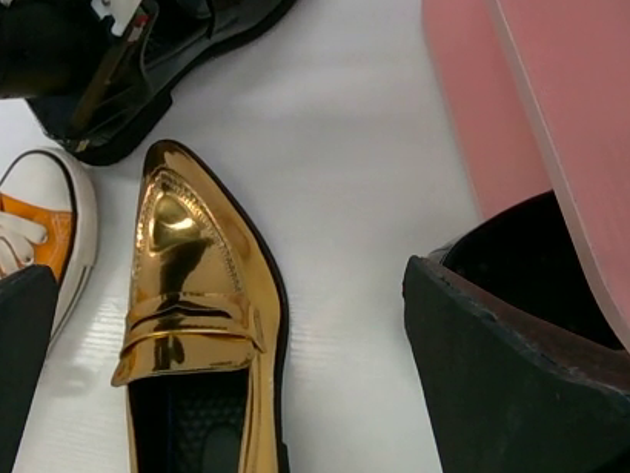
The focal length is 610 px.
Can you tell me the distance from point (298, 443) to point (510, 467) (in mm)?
321

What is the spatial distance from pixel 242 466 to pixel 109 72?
0.22 metres

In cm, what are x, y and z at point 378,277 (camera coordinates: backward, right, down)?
(-42.3, 4.2, 2.7)

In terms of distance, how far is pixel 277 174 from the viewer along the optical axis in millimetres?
454

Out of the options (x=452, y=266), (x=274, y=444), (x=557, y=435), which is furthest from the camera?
(x=274, y=444)

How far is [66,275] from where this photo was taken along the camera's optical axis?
0.41 m

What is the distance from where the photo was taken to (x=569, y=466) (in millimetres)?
79

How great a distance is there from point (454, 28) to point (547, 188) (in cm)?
13.5

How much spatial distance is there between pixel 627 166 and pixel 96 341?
0.36 m

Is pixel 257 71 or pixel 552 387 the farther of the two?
pixel 257 71

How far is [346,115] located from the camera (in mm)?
460

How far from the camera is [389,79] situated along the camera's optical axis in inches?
18.30

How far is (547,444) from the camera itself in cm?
8.4

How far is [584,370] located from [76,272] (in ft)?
1.30

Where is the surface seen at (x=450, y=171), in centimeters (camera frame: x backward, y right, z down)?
(-43.8, 9.5, -4.7)

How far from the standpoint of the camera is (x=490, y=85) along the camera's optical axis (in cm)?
42.8

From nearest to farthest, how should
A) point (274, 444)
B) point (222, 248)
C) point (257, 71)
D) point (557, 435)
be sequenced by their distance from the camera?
point (557, 435)
point (274, 444)
point (222, 248)
point (257, 71)

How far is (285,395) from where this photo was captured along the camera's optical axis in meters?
0.41

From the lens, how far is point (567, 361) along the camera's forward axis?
8.8 cm

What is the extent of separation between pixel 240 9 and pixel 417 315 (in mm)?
352

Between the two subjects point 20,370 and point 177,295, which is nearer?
point 20,370

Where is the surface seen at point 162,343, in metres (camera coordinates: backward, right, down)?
(-0.341, -0.087, 0.060)

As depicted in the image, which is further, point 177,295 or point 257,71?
point 257,71
